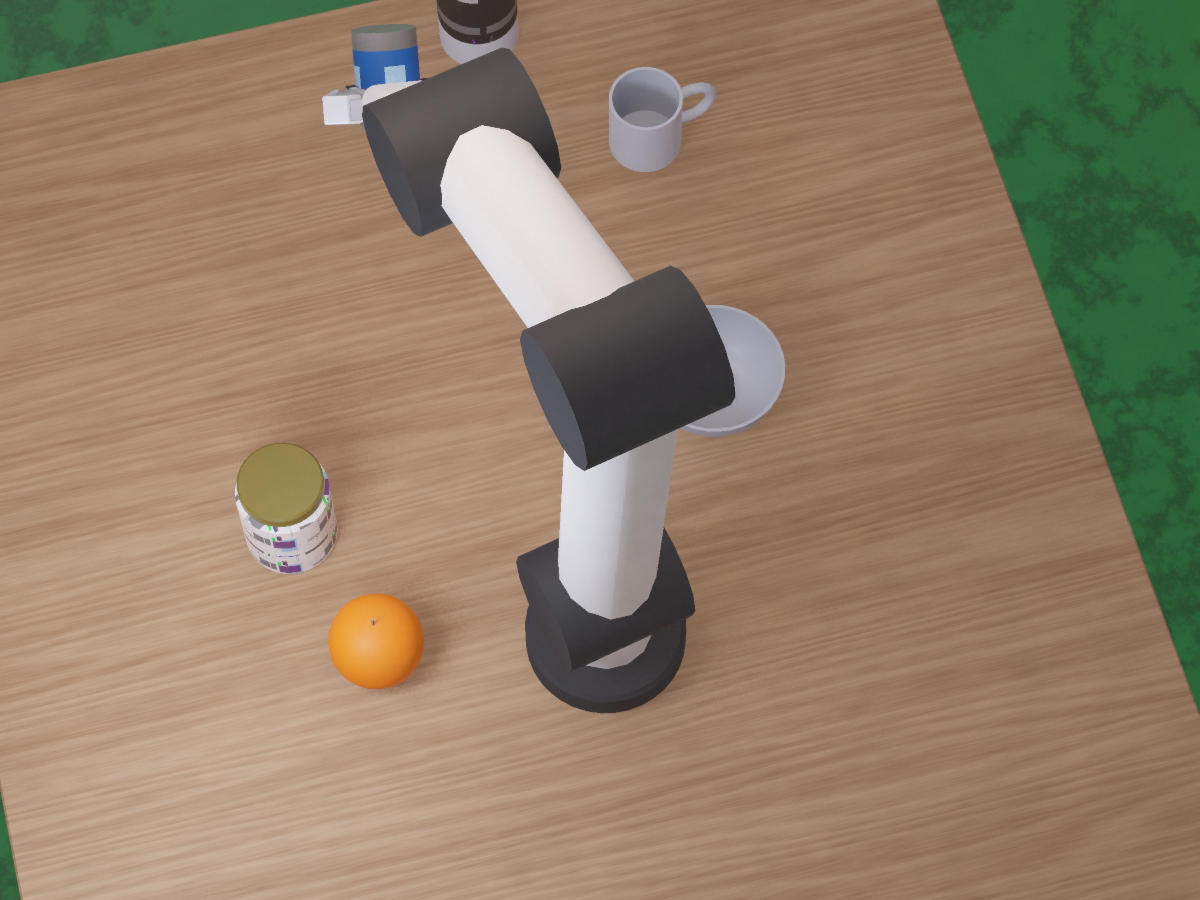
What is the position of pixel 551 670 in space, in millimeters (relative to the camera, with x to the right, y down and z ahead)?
(-42, 190, 2666)

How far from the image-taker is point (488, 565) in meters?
2.747

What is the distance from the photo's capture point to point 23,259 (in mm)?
2883

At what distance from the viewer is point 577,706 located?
268.0cm

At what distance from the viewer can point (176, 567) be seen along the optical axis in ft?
9.015

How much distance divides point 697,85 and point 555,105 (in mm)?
151

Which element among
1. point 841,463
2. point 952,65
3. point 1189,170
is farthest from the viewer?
point 1189,170

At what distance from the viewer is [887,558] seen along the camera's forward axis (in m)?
2.749

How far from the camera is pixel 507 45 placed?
116.57 inches

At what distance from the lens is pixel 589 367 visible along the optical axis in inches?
83.15

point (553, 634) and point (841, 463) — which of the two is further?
point (841, 463)

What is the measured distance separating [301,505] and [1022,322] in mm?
695

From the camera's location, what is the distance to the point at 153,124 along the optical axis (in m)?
2.946

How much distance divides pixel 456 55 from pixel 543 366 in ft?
2.921

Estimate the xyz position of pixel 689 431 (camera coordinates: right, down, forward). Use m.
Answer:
(0.080, -0.017, 2.762)

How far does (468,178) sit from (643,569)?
38.6 centimetres

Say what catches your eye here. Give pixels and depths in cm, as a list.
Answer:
- mug [650,117]: 294.2 cm

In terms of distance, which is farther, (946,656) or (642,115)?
(642,115)
